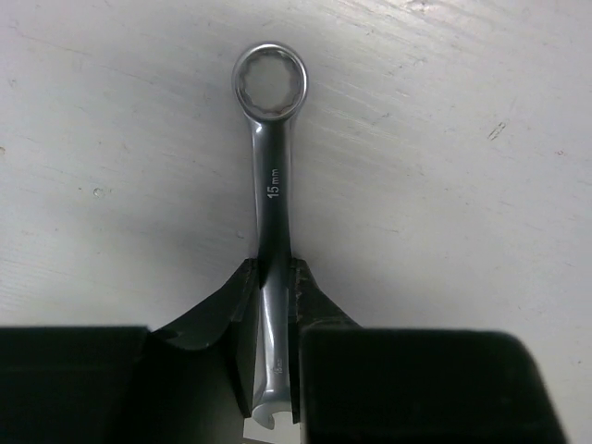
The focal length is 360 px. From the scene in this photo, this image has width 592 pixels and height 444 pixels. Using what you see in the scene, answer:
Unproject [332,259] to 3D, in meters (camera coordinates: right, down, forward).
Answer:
(0.018, 0.014, 0.148)

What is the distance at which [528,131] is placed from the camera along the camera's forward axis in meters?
0.123

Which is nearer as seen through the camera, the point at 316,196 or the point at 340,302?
the point at 316,196

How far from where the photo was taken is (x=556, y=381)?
18.8 cm

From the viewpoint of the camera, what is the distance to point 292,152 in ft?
0.412

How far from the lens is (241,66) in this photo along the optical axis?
0.110 metres

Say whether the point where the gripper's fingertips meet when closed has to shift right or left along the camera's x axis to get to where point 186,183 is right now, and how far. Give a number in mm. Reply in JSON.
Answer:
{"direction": "left", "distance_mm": 32}

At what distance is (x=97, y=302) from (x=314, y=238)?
0.327ft

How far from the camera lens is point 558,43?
0.109 metres

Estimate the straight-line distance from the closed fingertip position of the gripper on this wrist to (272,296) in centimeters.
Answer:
1.3

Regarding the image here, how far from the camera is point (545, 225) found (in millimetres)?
141

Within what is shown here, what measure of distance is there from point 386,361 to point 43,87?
13.2 centimetres

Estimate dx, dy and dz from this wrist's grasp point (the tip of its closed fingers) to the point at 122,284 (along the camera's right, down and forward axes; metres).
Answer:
(-0.066, 0.008, 0.005)

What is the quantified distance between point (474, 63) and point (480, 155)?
0.031m

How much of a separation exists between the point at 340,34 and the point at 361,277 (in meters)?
0.092

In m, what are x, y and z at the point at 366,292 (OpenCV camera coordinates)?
(0.034, 0.029, 0.157)

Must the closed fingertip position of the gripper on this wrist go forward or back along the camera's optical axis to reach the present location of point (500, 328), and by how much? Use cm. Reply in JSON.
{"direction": "forward", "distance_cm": 1.9}

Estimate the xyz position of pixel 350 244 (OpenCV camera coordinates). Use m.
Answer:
(0.024, 0.008, 0.145)

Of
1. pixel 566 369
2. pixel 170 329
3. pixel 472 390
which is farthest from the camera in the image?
pixel 566 369

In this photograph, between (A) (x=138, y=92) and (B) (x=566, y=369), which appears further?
(B) (x=566, y=369)

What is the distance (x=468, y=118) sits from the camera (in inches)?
4.74

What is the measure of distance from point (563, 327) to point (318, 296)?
14.1 centimetres

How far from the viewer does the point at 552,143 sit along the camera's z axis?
0.409ft

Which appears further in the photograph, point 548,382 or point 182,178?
point 548,382

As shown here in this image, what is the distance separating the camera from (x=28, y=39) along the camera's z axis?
108mm

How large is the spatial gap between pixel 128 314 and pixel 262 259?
7.0 cm

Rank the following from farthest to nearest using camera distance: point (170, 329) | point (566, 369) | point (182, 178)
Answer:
point (566, 369), point (182, 178), point (170, 329)
